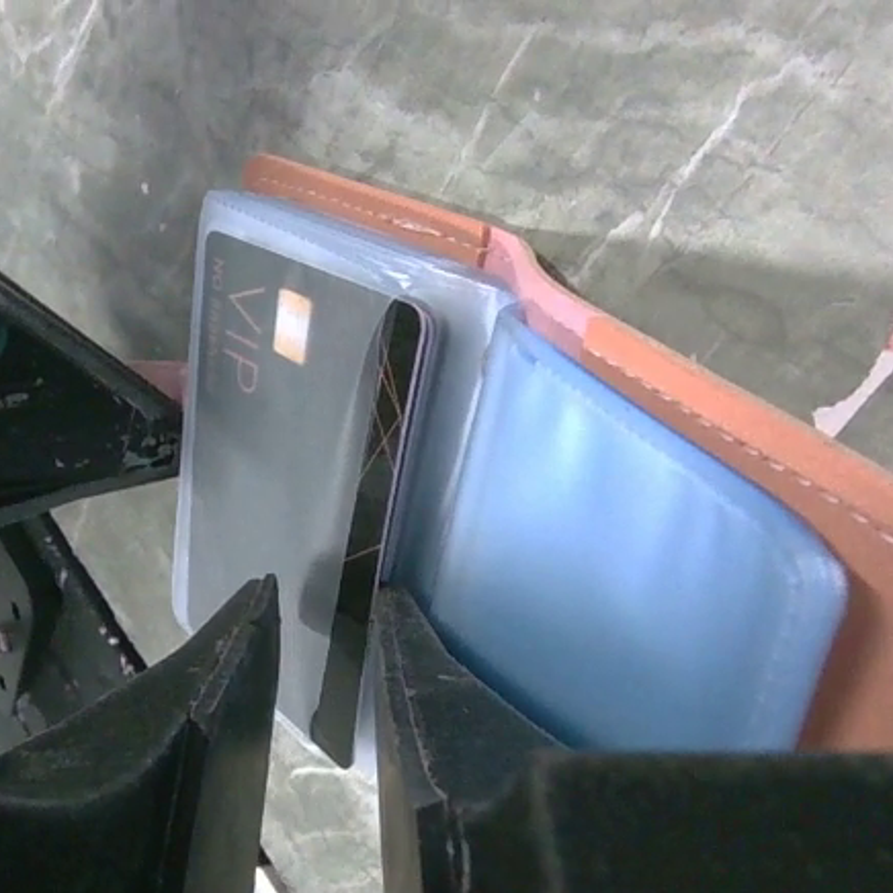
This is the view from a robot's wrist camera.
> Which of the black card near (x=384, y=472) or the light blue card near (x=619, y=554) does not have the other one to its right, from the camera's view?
the light blue card
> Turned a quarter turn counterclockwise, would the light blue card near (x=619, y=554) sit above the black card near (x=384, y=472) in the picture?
yes
